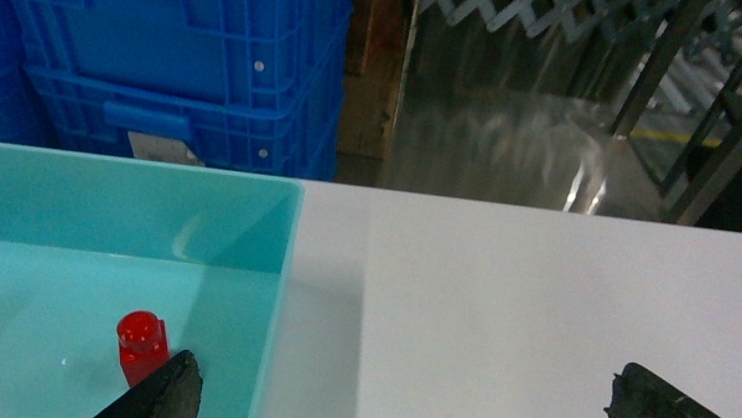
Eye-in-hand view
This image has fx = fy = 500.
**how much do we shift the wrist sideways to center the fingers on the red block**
Left 5.9 inches

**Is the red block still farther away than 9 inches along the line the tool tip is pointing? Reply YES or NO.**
NO

